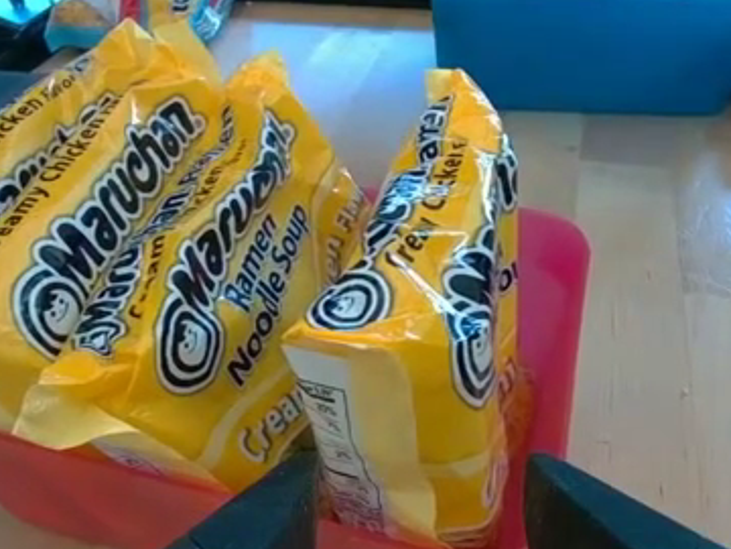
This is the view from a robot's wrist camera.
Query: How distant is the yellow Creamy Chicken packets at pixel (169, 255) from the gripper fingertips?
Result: approx 7.8 centimetres
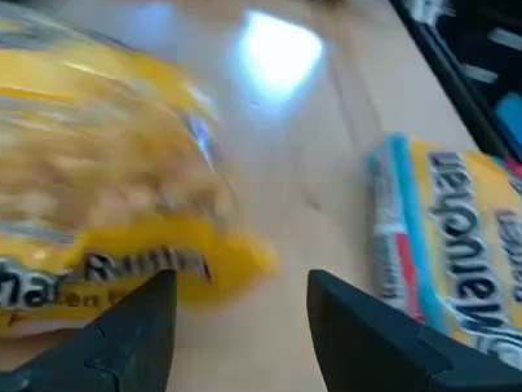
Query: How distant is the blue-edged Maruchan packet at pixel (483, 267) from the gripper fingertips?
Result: approx 9.1 centimetres
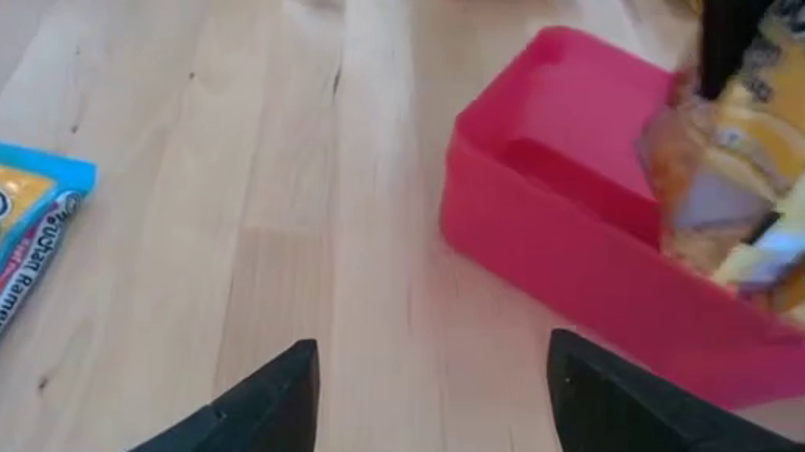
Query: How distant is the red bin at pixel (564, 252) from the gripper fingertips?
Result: approx 12.7 centimetres
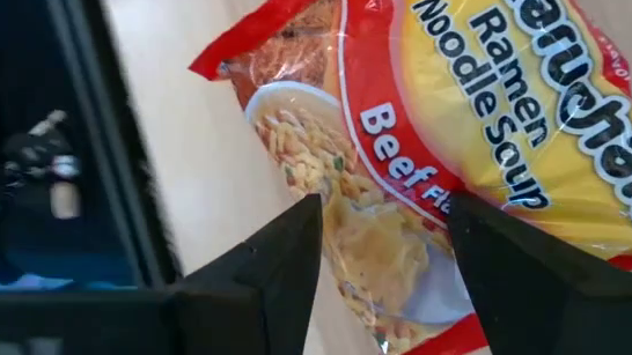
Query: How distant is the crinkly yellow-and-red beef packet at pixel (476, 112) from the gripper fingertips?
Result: approx 3.8 centimetres
